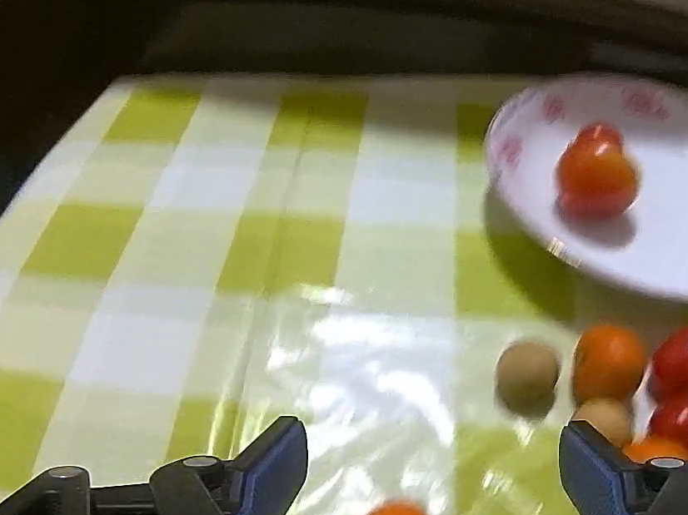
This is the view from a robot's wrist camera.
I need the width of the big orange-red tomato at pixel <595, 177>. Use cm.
4.2
